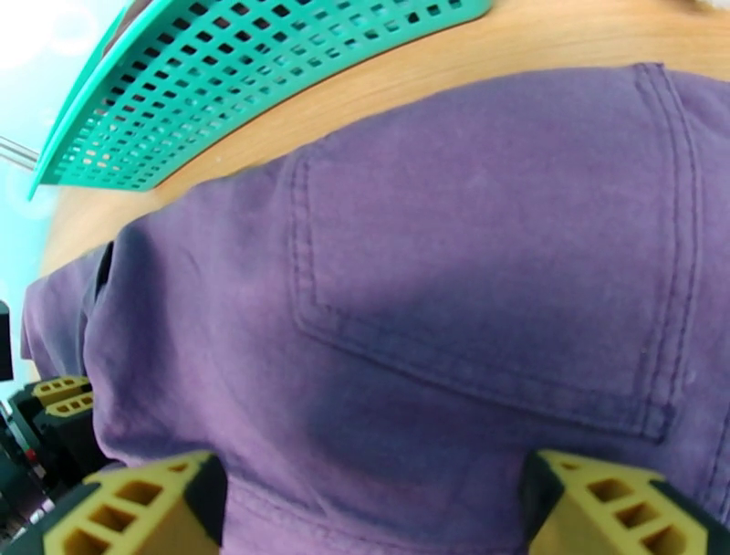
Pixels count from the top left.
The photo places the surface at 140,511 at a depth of 5.5 centimeters.
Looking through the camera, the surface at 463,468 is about 10.3 centimeters away.
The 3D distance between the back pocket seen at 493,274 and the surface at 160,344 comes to 15.9 centimeters.
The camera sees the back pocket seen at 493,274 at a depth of 10.4 centimeters.
